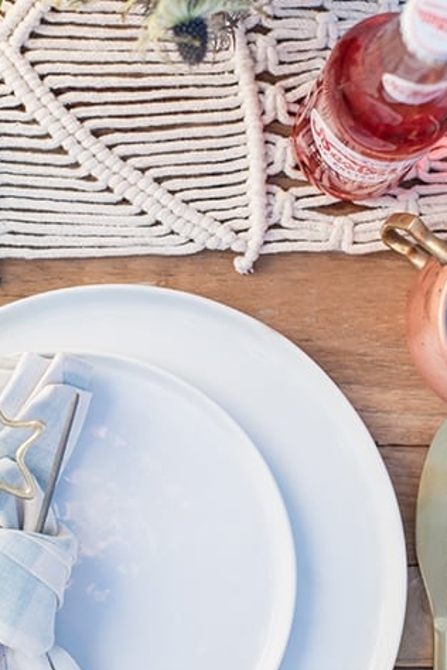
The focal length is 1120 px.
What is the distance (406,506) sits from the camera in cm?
74

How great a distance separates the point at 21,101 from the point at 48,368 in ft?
0.62

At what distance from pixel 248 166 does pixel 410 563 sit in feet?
0.92

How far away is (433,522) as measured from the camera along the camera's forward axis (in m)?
0.73

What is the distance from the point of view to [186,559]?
27.7 inches

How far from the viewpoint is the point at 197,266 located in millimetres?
743

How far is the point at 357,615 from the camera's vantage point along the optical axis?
71 centimetres

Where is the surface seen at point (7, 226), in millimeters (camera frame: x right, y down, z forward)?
(-142, -71, 729)

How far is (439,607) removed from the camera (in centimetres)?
72

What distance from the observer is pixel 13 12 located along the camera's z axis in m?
0.73

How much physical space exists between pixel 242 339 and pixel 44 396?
13 centimetres

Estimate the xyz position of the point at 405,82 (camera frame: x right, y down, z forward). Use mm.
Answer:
(90, -125, 560)

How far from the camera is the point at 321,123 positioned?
0.66 metres

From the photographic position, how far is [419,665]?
74cm

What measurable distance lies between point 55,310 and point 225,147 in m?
0.16

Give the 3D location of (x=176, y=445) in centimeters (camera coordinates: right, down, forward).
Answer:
(-3, 7, 70)

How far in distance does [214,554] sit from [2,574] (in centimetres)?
14

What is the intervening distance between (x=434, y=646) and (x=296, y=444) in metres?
0.16
